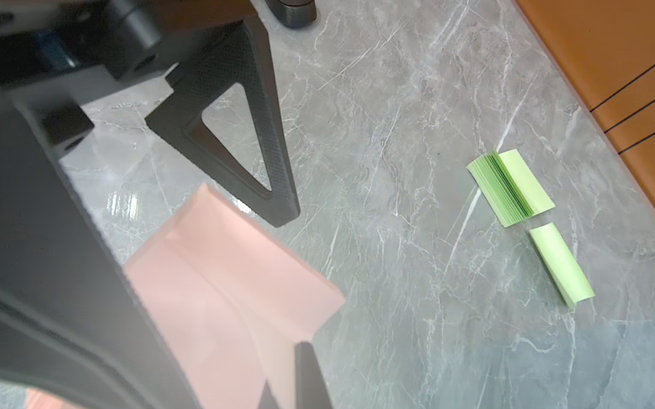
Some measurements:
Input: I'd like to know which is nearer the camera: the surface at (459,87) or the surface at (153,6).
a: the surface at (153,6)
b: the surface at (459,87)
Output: a
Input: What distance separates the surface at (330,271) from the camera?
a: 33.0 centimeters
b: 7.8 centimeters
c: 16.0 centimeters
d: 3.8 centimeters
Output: a
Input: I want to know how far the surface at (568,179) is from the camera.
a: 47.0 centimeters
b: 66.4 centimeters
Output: a
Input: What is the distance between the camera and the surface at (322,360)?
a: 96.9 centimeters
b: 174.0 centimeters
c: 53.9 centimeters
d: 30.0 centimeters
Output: d
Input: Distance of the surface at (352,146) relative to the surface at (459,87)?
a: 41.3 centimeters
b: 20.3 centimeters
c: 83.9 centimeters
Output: b
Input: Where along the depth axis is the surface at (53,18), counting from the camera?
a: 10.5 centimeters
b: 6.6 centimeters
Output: b
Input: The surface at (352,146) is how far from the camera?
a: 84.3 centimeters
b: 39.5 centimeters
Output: b
